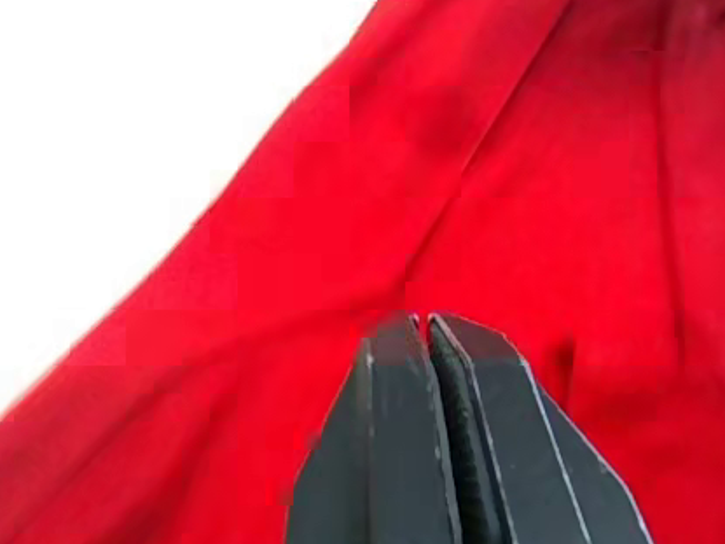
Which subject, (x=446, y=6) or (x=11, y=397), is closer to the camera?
(x=11, y=397)

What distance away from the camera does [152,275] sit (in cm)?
18.7

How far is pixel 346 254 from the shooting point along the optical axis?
19.6cm

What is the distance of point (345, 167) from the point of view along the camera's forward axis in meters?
0.219

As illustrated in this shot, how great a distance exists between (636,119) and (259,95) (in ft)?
0.467

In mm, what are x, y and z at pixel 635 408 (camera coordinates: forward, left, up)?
(185, -73, -37)

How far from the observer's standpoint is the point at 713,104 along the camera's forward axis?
0.271 meters

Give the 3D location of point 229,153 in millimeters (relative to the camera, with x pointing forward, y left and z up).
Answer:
(223, 43, 38)

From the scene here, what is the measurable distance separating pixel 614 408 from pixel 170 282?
124mm

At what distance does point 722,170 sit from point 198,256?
187 mm

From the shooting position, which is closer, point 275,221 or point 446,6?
point 275,221

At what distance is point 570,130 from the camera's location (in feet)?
0.827

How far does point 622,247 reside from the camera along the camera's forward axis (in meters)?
0.222

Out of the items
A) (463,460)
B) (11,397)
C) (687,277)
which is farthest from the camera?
(687,277)

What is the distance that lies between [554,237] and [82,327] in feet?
0.466

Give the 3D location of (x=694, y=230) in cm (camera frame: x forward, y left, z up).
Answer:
(23.0, -11.1, 1.4)

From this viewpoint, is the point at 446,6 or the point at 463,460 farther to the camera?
the point at 446,6

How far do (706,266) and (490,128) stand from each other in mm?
84

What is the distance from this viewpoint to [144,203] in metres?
0.202

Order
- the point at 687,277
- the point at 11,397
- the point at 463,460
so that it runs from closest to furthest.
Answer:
the point at 463,460
the point at 11,397
the point at 687,277

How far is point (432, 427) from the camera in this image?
0.067 meters

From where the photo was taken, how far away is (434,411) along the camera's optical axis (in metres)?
0.069

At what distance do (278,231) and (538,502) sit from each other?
14.7 centimetres
